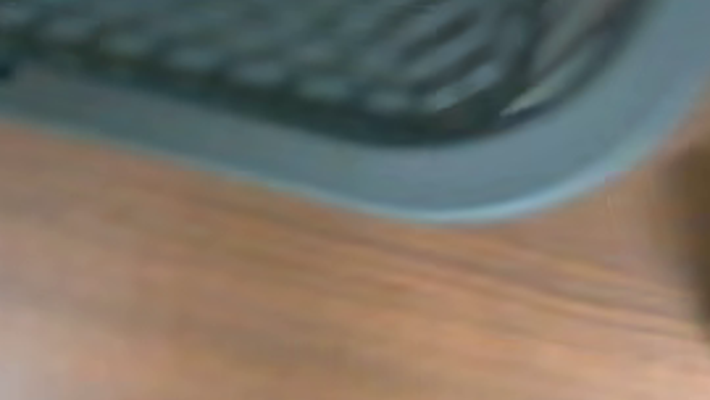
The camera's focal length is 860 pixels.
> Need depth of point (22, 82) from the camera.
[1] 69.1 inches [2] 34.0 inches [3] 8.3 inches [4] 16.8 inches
[3] 8.3 inches
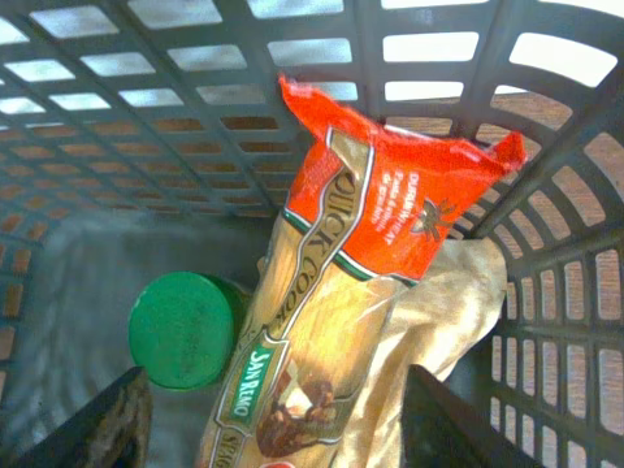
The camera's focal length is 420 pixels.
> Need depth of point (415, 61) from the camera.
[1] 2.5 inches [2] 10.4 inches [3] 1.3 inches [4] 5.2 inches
[4] 5.2 inches
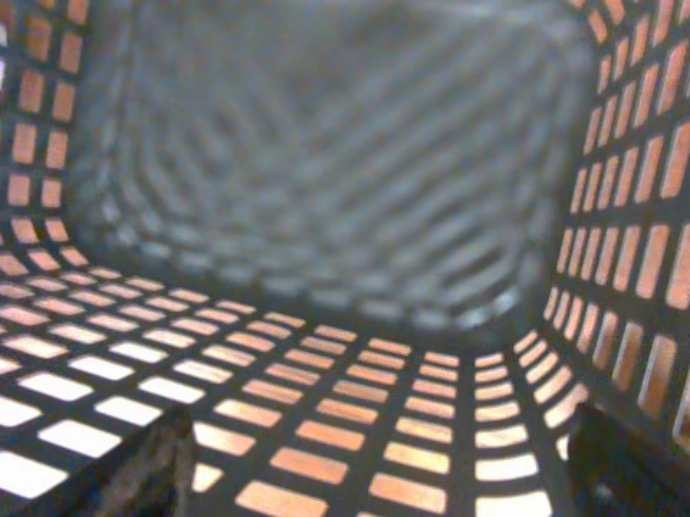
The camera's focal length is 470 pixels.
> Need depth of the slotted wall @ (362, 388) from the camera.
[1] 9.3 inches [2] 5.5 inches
[1] 9.3 inches
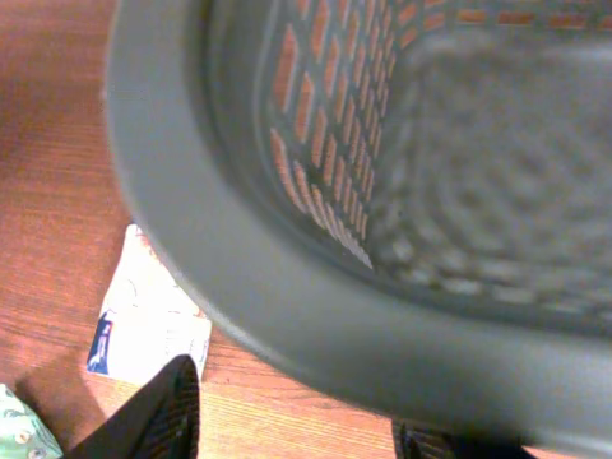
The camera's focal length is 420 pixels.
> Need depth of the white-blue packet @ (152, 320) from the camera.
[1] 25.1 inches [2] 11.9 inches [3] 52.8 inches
[2] 11.9 inches
